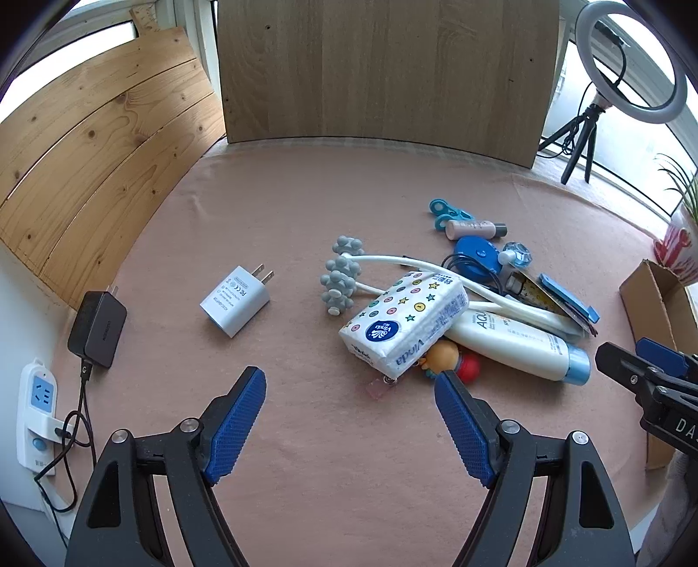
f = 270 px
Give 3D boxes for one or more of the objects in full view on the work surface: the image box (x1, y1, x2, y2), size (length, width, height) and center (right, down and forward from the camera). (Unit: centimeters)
1. white power adapter: [200, 264, 274, 338], [5.5, 3.6, 2.3], [-8.4, 1.3, 20.0] cm

